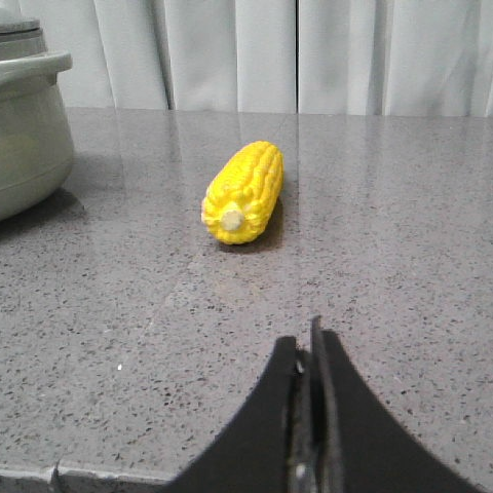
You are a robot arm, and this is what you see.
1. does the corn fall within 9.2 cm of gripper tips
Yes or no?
No
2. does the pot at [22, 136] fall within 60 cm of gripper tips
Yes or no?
Yes
